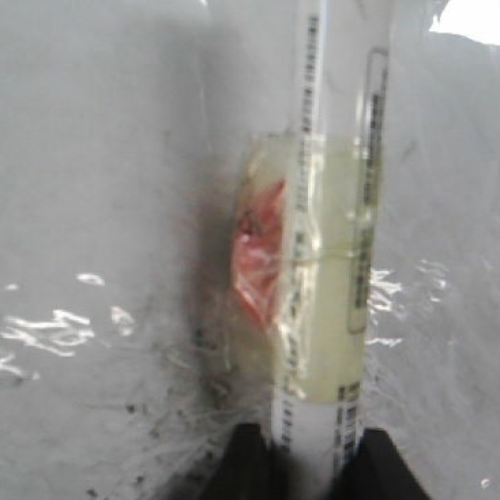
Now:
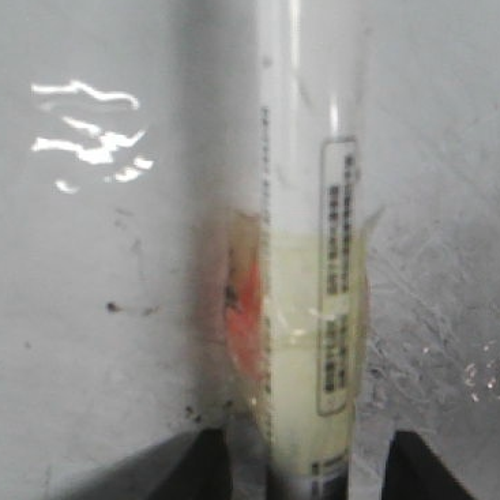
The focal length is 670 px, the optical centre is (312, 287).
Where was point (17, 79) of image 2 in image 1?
out of view
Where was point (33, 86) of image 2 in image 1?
out of view
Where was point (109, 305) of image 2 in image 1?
out of view
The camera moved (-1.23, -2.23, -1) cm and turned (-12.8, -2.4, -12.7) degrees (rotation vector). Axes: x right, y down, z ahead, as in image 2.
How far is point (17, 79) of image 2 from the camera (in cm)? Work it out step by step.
In image 1: out of view, so can't triangulate
Depth by eye ≈ 9.4 cm
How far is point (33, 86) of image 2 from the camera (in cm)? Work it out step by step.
In image 1: out of view, so can't triangulate
Depth by eye ≈ 9.6 cm
